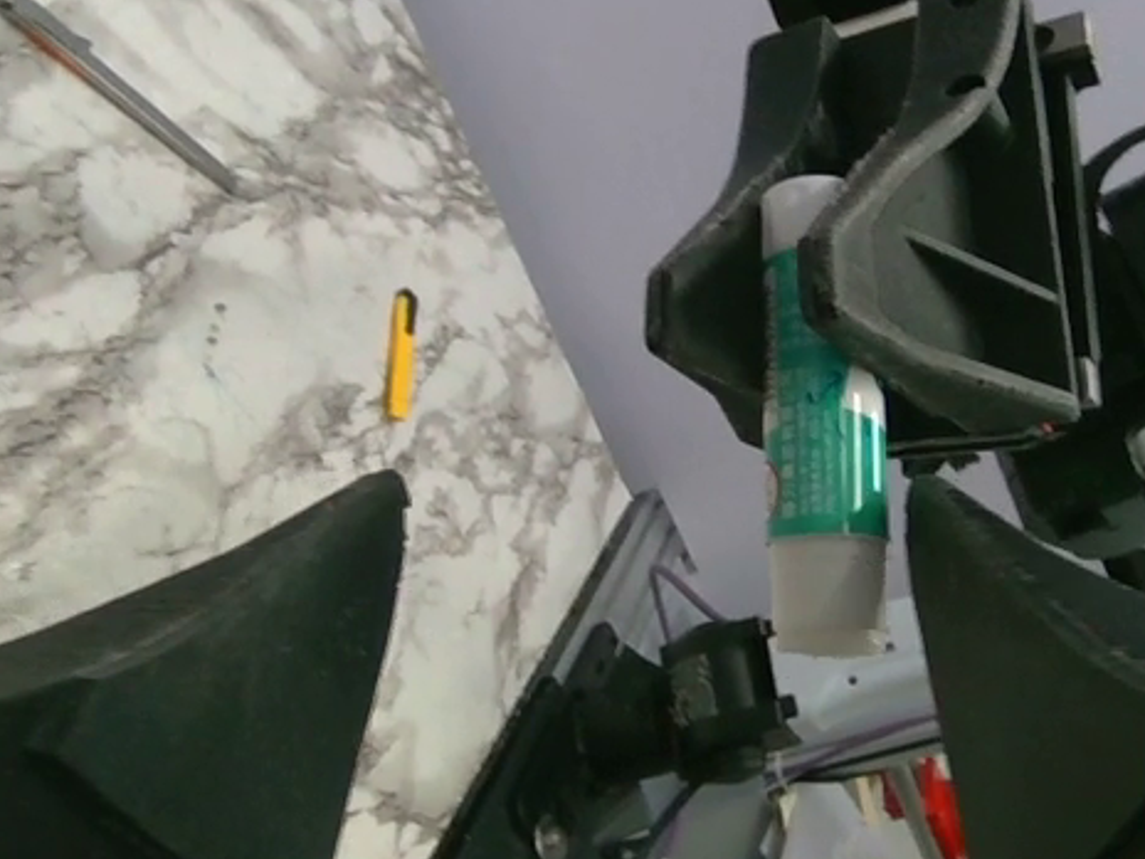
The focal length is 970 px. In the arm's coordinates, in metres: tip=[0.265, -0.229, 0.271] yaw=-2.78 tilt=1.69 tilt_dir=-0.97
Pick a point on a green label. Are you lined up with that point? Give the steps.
Green label: pixel (822, 443)
Where the gripper would land if lowered vertically: (653, 497)
Gap right in the image ≈ 0.002 m
Gap up in the image ≈ 0.000 m
Image right, in the arm's axes = (cos(yaw), sin(yaw)) = (cos(-2.78), sin(-2.78)) = (-0.935, -0.354)
Image up, in the arm's axes = (-sin(yaw), cos(yaw)) = (0.354, -0.935)
Move = gap right × image right + gap up × image up = 0.002 × (-0.935, -0.354) + 0.000 × (0.354, -0.935) = (-0.002, -0.001) m
New position = tip + move = (0.265, -0.229) + (-0.002, -0.001) = (0.263, -0.230) m
Distance to move = √((-0.002)² + (-0.001)²) = 0.002 m
Lined up (within 0.02 m)? 0.002 < 0.02, so yes
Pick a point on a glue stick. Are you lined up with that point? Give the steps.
Glue stick: pixel (827, 529)
Where the gripper would land if lowered vertically: (653, 497)
Gap right in the image ≈ 0.009 m
Gap up in the image ≈ -0.010 m
Image right, in the arm's axes = (cos(yaw), sin(yaw)) = (cos(-2.78), sin(-2.78)) = (-0.935, -0.354)
Image up, in the arm's axes = (-sin(yaw), cos(yaw)) = (0.354, -0.935)
Move = gap right × image right + gap up × image up = 0.009 × (-0.935, -0.354) + (-0.010) × (0.354, -0.935) = (-0.012, 0.006) m
New position = tip + move = (0.265, -0.229) + (-0.012, 0.006) = (0.253, -0.223) m
Distance to move = √((-0.012)² + 0.006²) = 0.013 m
Lined up (within 0.02 m)? 0.013 < 0.02, so yes
